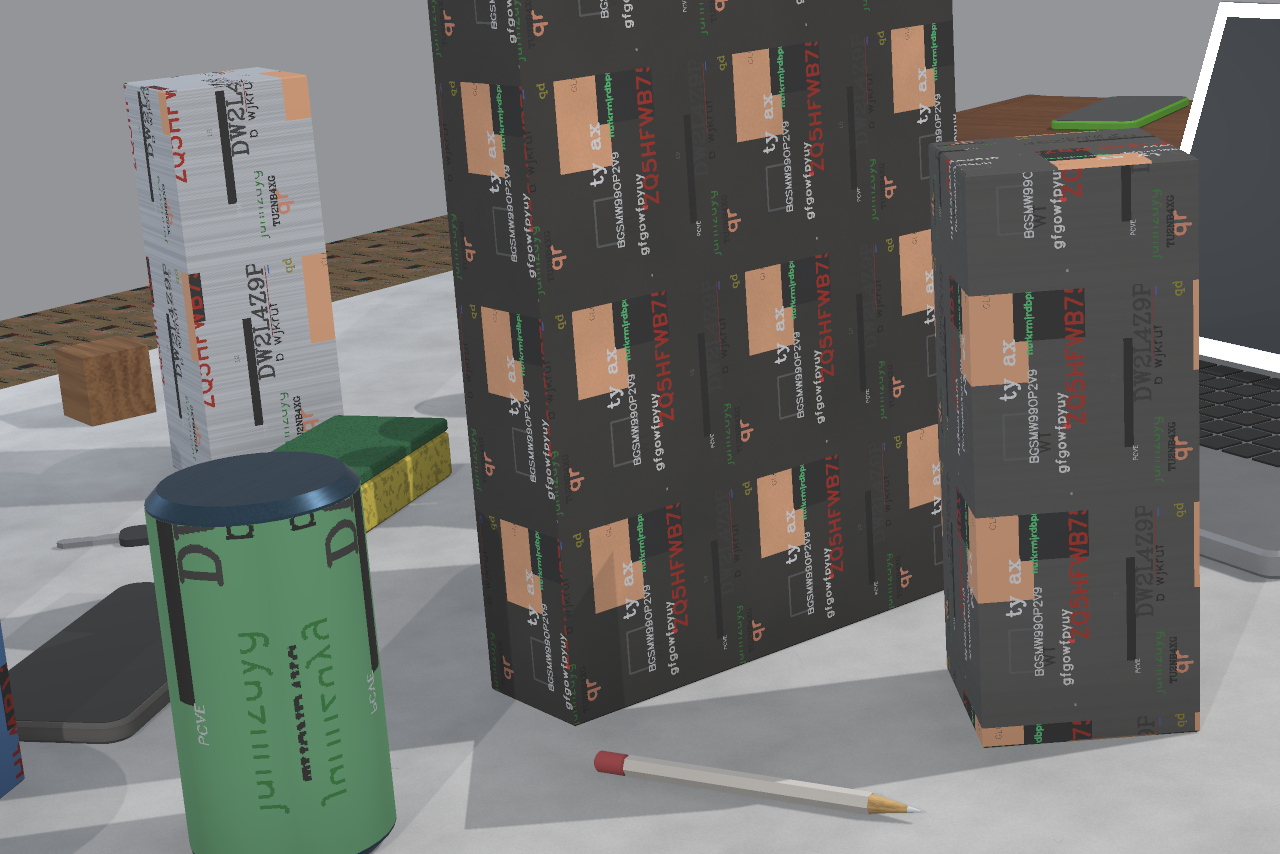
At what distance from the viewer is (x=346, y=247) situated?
6.687 m

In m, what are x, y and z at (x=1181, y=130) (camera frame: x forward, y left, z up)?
(1.774, -0.438, 0.240)

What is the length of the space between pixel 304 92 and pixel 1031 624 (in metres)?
0.511

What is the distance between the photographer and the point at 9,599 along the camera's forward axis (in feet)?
3.159

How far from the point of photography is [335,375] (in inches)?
43.86

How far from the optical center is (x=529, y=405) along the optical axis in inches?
29.86

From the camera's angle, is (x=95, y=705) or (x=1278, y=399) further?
(x=1278, y=399)

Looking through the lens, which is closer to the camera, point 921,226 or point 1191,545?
point 1191,545

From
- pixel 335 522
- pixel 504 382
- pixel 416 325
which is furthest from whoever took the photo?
pixel 416 325

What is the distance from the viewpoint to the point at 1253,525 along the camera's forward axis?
2.970 ft

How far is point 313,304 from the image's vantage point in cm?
110.1

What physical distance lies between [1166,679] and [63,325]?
5.396 m

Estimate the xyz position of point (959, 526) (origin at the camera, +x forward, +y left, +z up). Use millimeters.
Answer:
(753, -110, -34)

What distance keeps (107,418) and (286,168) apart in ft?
0.826

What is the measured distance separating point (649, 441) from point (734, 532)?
57 mm

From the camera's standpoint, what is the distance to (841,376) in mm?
834

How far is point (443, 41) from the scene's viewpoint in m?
0.751

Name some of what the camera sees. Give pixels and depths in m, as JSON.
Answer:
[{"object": "box", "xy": [234, 259], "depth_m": 1.076}, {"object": "block", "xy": [105, 380], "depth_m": 1.252}]
